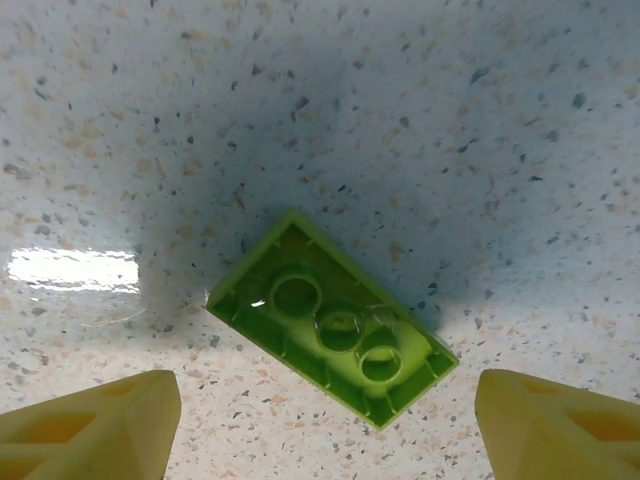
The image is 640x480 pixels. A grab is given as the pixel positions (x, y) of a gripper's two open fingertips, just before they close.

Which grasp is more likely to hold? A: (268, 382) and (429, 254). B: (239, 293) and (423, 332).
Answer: A

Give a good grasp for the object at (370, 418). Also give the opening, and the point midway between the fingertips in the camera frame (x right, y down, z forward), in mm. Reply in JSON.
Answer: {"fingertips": [[270, 376], [407, 246]], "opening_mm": 55, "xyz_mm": [4, 20, 110]}

